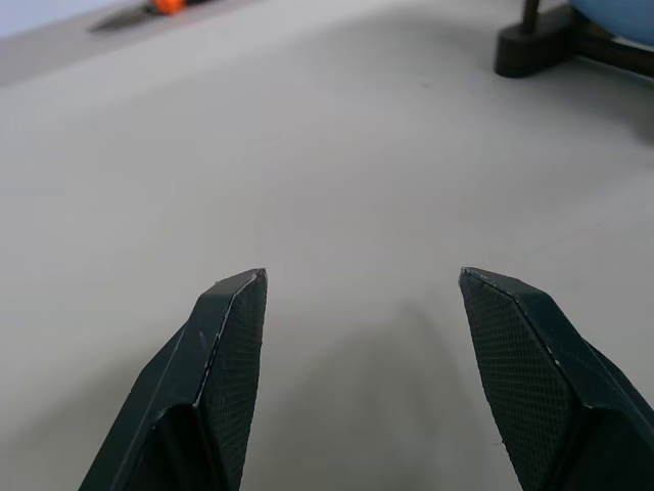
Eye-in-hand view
point-to-point distance the surface at column 501, row 283–the surface at column 422, row 437: 1.6 inches.
the surface at column 470, row 335-the surface at column 418, row 460 closer to camera: The surface at column 418, row 460.
camera-nearest of the surface at column 513, row 342 and the surface at column 368, row 333: The surface at column 513, row 342.
the surface at column 422, row 437 distance to camera: 3.6 inches.
the surface at column 501, row 283 distance to camera: 3.3 inches.
